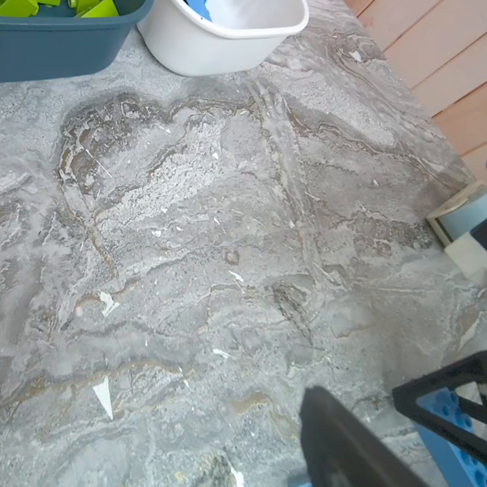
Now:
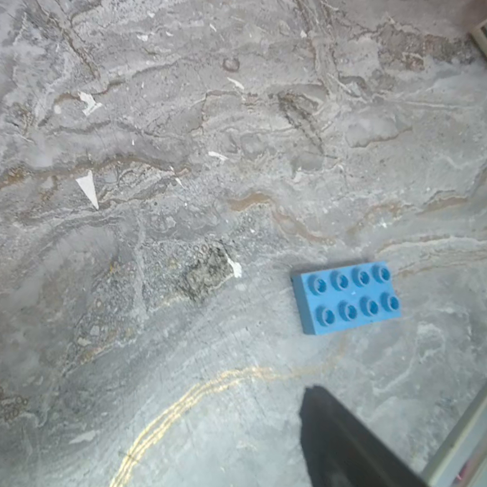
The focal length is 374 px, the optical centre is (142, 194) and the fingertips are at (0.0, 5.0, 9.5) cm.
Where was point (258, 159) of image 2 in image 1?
[257, 355]
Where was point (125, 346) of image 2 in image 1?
out of view
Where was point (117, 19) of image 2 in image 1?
[135, 216]
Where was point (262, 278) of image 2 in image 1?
out of view
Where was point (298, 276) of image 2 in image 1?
out of view
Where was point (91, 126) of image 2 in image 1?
[109, 327]
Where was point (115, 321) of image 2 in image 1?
out of view
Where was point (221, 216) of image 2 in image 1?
[225, 420]
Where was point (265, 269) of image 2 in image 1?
[265, 478]
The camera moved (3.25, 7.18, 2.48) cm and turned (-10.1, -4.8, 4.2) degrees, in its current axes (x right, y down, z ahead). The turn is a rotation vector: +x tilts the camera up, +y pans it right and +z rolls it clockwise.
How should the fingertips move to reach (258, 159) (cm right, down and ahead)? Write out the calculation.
Match in image 1: (257, 355)
Lens distortion: small, but non-square pixels can throw off triangulation
Depth ≈ 23.9 cm
Right of the camera = (x - centre x) × depth / focal length = (258 - 142) × 23.9 / 374 = 7.4 cm
Down from the camera = (y - centre y) × depth / focal length = (159 - 194) × 23.9 / 374 = -2.2 cm
Offset = (right, down, depth) - fingertips = (7.4, -2.2, 23.9) - (0.0, 5.0, 9.5) = (7.4, -7.2, 14.4) cm
Between the fingers? no
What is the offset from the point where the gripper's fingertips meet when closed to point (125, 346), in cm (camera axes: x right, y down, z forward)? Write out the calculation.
Match in image 1: out of view, so can't triangulate
Depth ≈ 18.5 cm
Right of the camera ≈ -0.9 cm
Down from the camera ≈ 7.0 cm
Offset = (right, down, depth) - fingertips = (-0.9, 7.0, 18.5) - (0.0, 5.0, 9.5) = (-0.9, 2.0, 9.0) cm
Between the fingers? no
